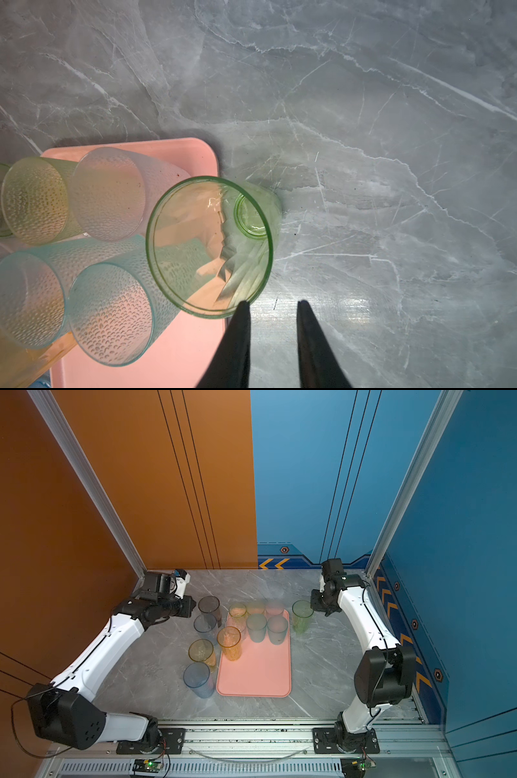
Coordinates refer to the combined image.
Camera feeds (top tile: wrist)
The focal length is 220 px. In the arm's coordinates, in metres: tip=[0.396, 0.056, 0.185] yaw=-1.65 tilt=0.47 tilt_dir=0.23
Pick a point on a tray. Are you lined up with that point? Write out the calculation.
Tray: pixel (192, 353)
Going straight down, the gripper lands at: (300, 231)
Offset right in the image ≈ -0.143 m
Offset up in the image ≈ -0.159 m
Image right, in the arm's axes = (cos(yaw), sin(yaw)) = (cos(-1.65), sin(-1.65)) = (-0.079, -0.997)
Image up, in the arm's axes = (-sin(yaw), cos(yaw)) = (0.997, -0.079)
Move = offset right × image right + offset up × image up = -0.143 × (-0.079, -0.997) + (-0.159) × (0.997, -0.079) = (-0.147, 0.155) m
New position = tip + move = (0.396, 0.056) + (-0.147, 0.155) = (0.249, 0.211) m
Distance to move = √((-0.147)² + 0.155²) = 0.214 m
Lined up (within 0.02 m)? 0.214 ≥ 0.02, so no
